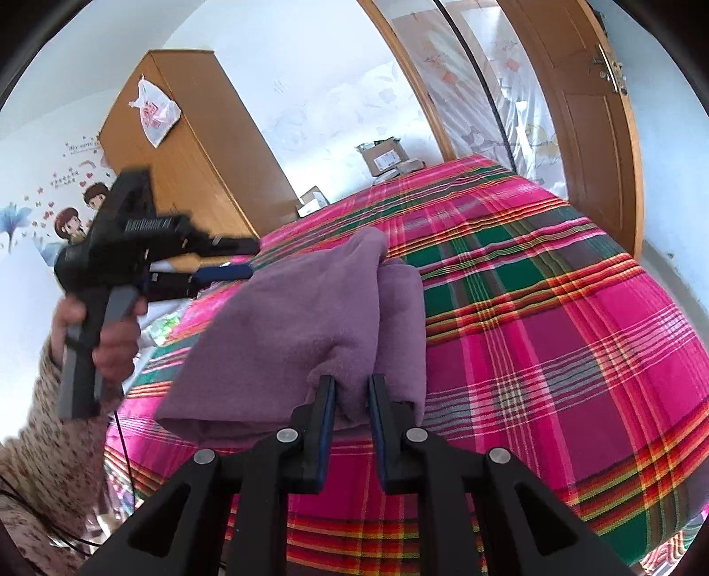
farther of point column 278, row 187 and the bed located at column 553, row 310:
point column 278, row 187
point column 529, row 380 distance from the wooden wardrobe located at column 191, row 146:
1502 mm
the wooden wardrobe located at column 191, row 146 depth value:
980 mm
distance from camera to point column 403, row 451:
72 mm
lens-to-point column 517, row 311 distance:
153 mm
